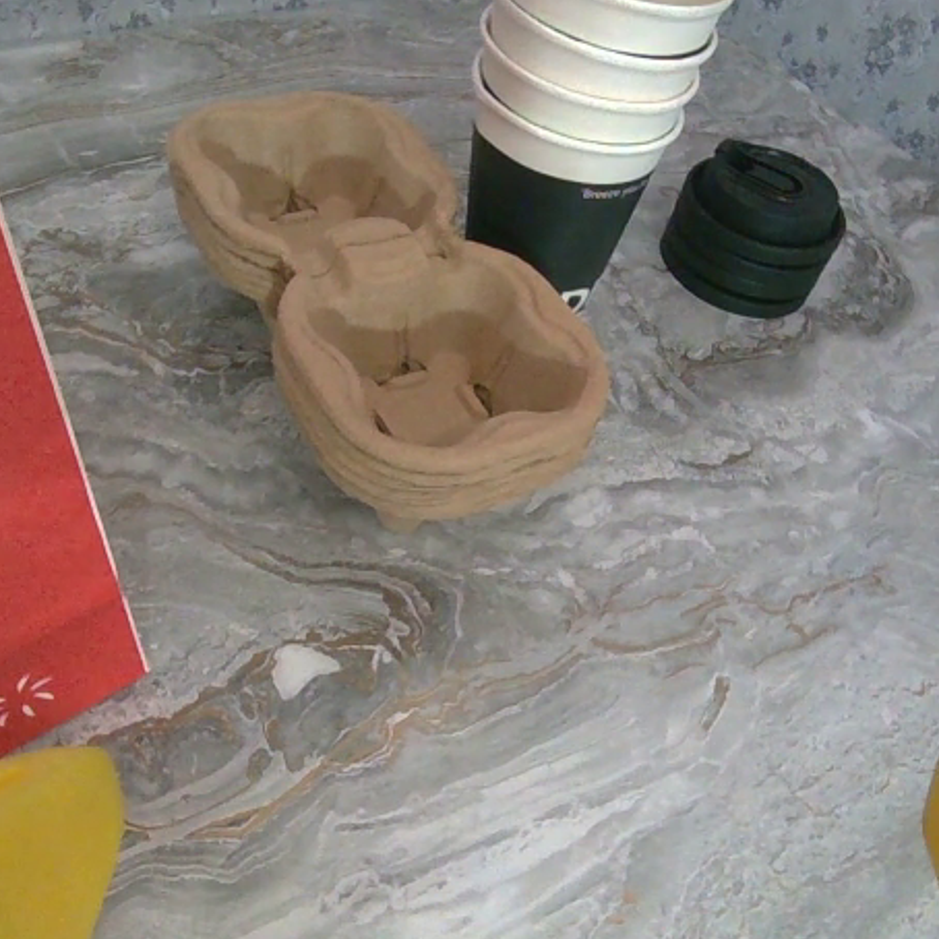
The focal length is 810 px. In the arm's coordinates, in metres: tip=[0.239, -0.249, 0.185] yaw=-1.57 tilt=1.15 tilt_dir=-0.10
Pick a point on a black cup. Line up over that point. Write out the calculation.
Black cup: pixel (553, 230)
Going straight down, the gripper lands: below the picture
Gap right in the picture ≈ 0.034 m
Gap up in the picture ≈ 0.267 m
Picture right, in the arm's axes = (cos(yaw), sin(yaw)) = (cos(-1.57), sin(-1.57)) = (0.001, -1.000)
Picture up, in the arm's axes = (-sin(yaw), cos(yaw)) = (1.000, 0.001)
Move = gap right × picture right + gap up × picture up = 0.034 × (0.001, -1.000) + 0.267 × (1.000, 0.001) = (0.267, -0.034) m
Goal = tip + move = (0.239, -0.249) + (0.267, -0.034) = (0.506, -0.283) m
Length of the move = √(0.267² + (-0.034)²) = 0.269 m
Already lined up (within 0.02 m)? 0.269 ≥ 0.02, so no
